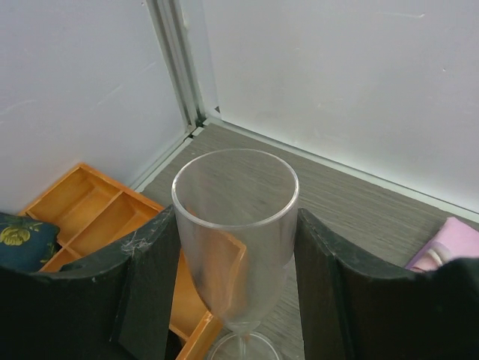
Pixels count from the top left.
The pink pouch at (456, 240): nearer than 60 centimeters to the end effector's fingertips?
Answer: Yep.
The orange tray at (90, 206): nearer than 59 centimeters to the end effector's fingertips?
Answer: Yep.
